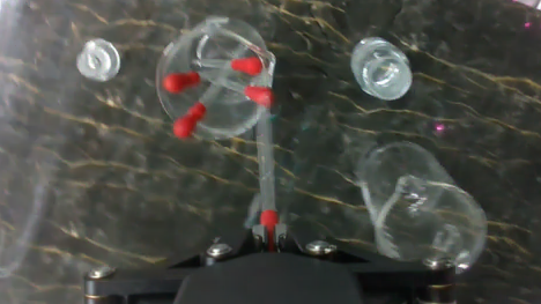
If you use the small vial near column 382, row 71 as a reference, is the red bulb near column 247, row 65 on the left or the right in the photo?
left

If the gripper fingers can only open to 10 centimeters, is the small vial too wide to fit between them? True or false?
false

